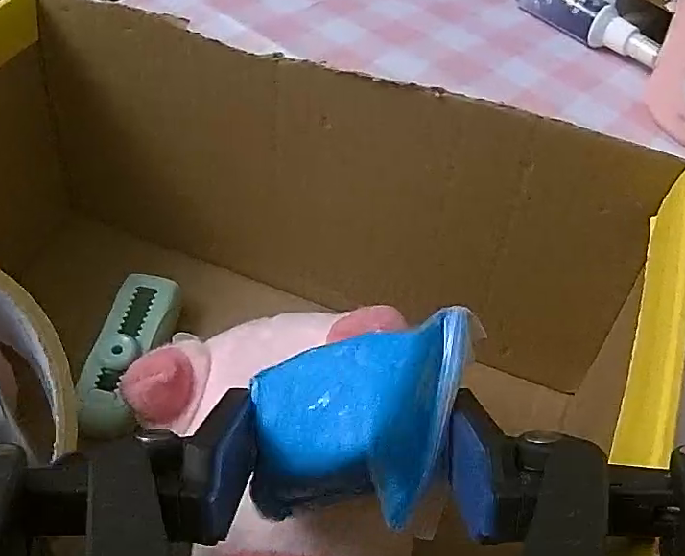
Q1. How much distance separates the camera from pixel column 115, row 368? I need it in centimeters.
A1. I'd estimate 24.1 cm.

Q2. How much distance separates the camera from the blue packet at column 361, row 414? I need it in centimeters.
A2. I'd estimate 12.1 cm.

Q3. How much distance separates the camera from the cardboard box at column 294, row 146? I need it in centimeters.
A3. I'd estimate 23.1 cm.

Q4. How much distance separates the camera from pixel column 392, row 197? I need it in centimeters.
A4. I'd estimate 22.8 cm.

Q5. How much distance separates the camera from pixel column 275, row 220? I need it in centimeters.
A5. I'd estimate 25.9 cm.

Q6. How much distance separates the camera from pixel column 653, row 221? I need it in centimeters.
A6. I'd estimate 18.9 cm.

